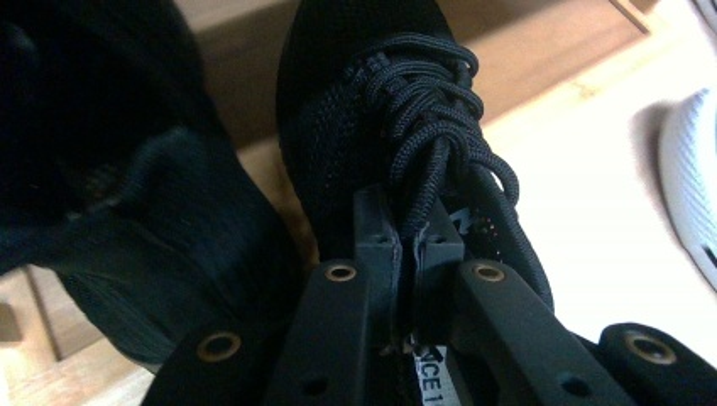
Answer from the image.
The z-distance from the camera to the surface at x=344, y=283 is 2.7 in.
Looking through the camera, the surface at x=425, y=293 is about 3.3 in away.
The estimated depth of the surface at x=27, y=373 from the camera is 6.3 in.
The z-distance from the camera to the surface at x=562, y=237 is 8.6 in.
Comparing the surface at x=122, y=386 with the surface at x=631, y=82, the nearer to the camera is the surface at x=122, y=386.
